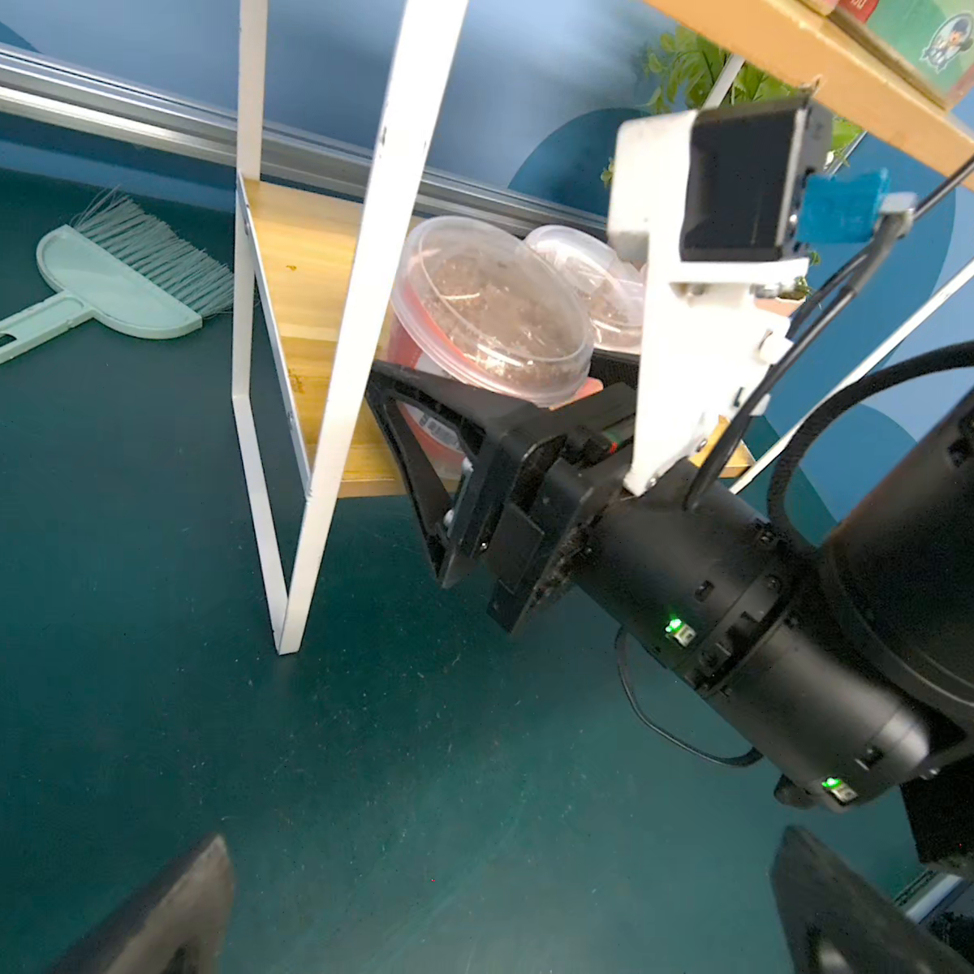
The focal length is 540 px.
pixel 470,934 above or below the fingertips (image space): below
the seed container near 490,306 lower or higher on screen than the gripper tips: higher
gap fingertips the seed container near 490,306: 15.4 centimeters
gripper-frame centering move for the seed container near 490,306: 0.4 centimeters to the left; 6.6 centimeters up
